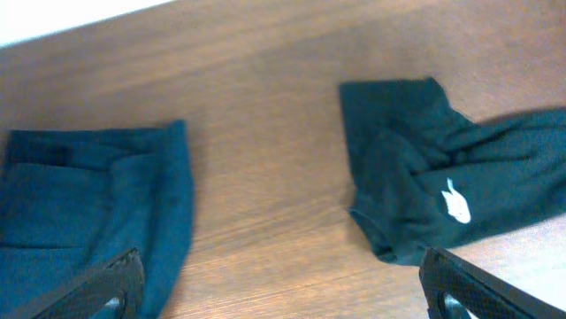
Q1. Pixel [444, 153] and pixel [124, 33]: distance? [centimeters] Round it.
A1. 52 cm

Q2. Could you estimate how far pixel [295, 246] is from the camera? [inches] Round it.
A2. 14 in

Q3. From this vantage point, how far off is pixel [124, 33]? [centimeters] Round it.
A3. 47 cm

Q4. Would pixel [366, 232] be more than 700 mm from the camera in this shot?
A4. no

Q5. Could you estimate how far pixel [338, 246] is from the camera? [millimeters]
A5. 345 mm

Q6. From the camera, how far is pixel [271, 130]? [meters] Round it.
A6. 0.40 m

